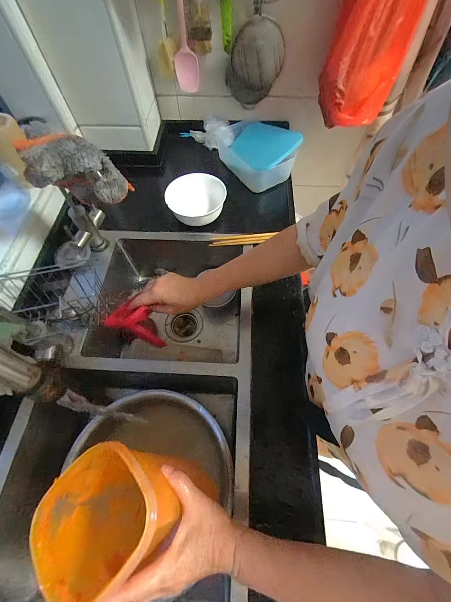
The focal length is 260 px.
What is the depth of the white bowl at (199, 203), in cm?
66.1
